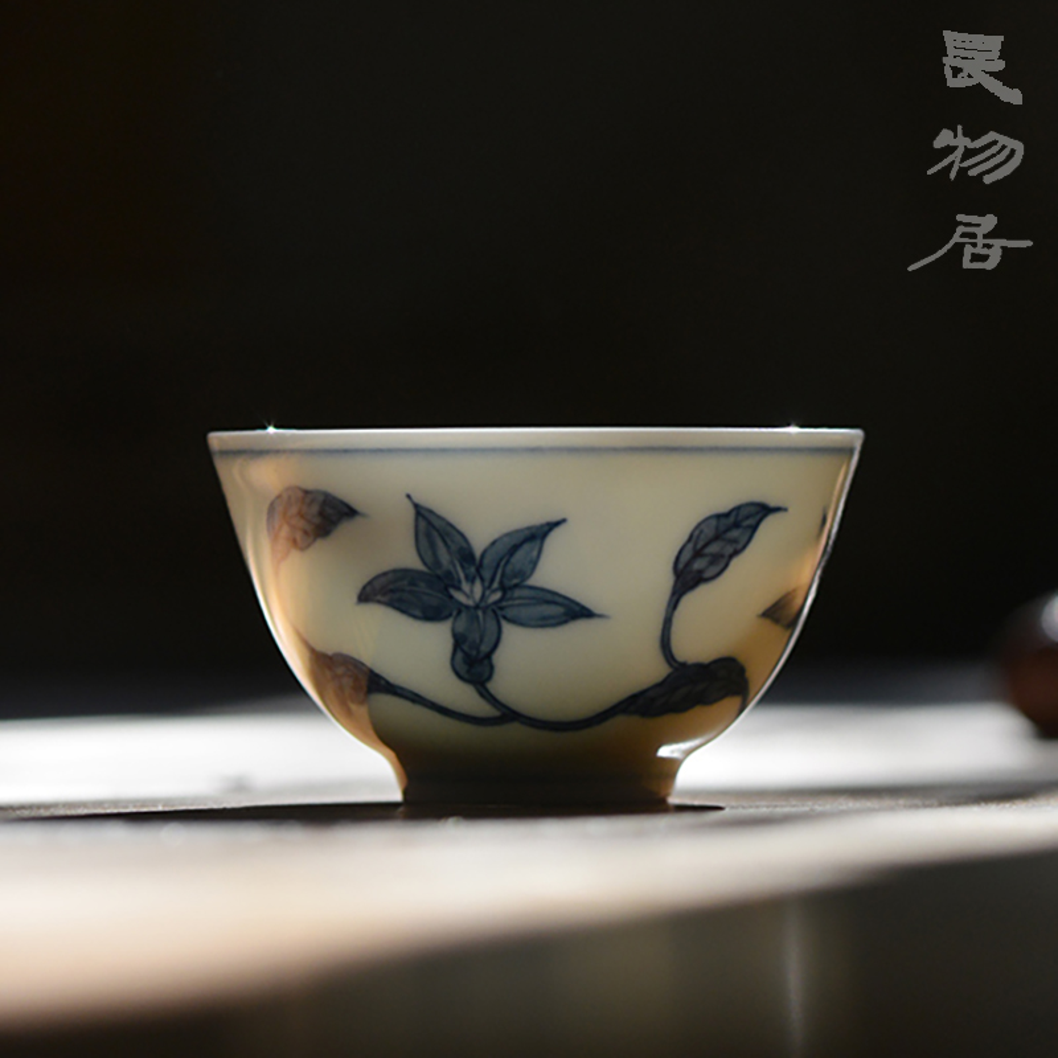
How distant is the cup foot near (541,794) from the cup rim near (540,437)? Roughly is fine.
4 cm
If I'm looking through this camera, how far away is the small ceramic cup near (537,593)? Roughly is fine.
31 cm
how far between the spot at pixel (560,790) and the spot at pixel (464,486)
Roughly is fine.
4 cm
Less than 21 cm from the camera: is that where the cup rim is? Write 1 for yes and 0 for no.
0
